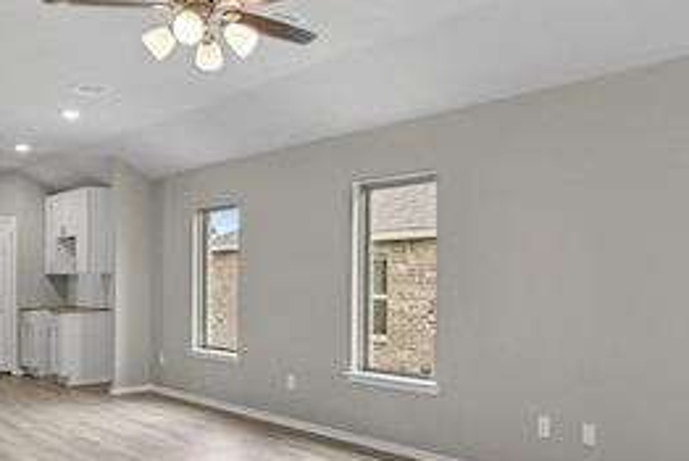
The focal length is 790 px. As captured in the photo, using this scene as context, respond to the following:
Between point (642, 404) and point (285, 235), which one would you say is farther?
point (285, 235)

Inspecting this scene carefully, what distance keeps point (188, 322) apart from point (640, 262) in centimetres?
517

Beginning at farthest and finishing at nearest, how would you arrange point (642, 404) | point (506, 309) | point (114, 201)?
point (114, 201)
point (506, 309)
point (642, 404)

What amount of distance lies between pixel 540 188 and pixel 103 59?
2929 millimetres

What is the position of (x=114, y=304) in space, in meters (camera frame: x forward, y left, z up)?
(8.68, 2.52, -0.83)

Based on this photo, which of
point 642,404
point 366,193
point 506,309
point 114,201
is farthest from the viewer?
point 114,201

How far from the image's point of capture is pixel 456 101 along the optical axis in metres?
5.33

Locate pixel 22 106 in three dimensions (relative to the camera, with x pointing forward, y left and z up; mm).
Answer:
(6653, 2647, 995)

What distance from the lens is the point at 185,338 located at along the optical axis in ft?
27.2

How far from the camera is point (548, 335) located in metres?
4.77

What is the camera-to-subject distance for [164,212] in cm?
872

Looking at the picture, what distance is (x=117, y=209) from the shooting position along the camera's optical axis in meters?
8.72

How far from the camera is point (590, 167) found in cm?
461

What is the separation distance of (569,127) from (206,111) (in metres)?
3.23

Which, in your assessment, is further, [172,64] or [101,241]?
[101,241]

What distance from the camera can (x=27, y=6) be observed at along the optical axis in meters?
4.26

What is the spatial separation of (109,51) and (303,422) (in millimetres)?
3327

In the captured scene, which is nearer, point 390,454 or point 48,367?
point 390,454

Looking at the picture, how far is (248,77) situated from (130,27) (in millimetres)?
1270

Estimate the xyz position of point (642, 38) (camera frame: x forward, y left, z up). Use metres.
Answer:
(4.14, -1.53, 0.97)

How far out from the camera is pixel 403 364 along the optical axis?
19.4 feet

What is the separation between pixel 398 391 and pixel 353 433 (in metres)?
0.64

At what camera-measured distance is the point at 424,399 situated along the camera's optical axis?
219 inches
